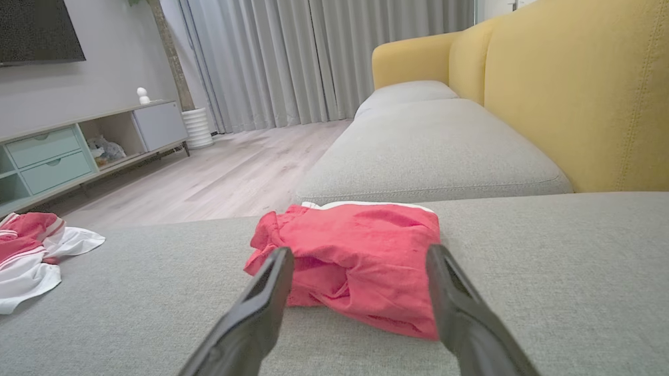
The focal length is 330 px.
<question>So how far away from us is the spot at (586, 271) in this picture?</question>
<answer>253 millimetres.</answer>
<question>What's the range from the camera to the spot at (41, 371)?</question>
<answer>253 millimetres.</answer>
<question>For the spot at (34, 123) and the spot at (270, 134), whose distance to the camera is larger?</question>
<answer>The spot at (270, 134).</answer>
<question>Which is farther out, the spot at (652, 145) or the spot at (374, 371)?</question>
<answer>The spot at (652, 145).</answer>
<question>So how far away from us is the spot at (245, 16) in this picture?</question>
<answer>3622 millimetres.</answer>
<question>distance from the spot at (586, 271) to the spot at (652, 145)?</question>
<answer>376 millimetres.</answer>
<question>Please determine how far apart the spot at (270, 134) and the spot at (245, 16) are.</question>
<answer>1233 millimetres.</answer>
